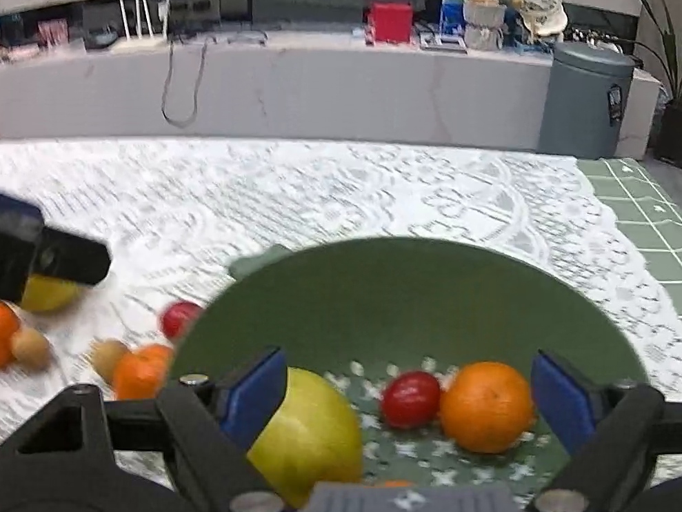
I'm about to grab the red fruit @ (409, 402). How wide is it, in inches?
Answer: roughly 1.2 in
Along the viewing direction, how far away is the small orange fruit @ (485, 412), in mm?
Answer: roughly 233 mm
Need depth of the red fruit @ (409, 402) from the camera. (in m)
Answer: roughly 0.250 m
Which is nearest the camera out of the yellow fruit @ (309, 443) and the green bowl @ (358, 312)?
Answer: the yellow fruit
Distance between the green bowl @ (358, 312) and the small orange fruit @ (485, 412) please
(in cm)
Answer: roughly 8.8 cm
